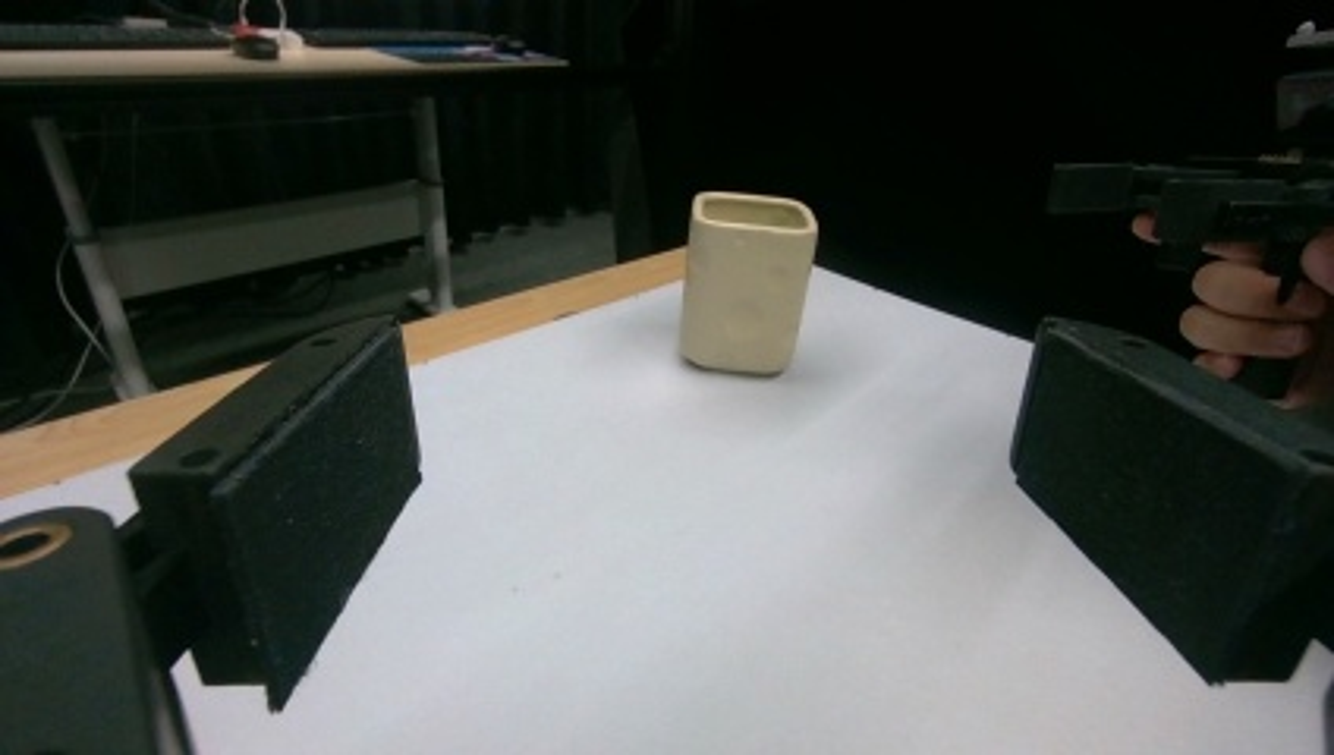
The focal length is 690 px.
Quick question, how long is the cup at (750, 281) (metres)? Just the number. 0.131
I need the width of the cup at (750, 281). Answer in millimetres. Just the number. 80
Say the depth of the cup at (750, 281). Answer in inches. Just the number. 17.4
